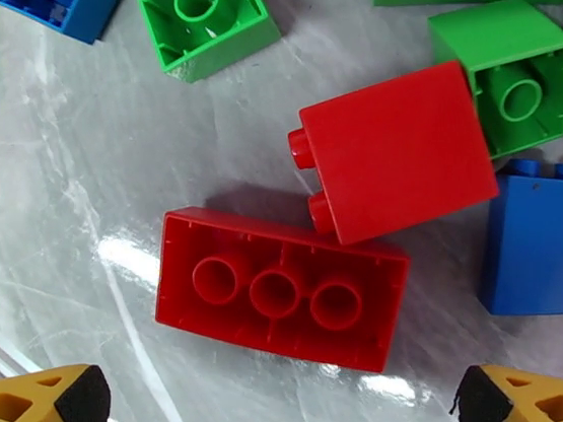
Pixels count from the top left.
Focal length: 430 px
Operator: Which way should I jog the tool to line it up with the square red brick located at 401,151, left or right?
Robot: Right.
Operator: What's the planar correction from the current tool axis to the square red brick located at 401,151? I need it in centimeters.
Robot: Go 2.4 cm to the right and 4.9 cm up.
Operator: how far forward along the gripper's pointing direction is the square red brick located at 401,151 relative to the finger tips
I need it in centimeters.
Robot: About 2.6 cm along the axis.
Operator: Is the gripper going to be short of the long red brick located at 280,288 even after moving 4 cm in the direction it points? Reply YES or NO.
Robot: NO
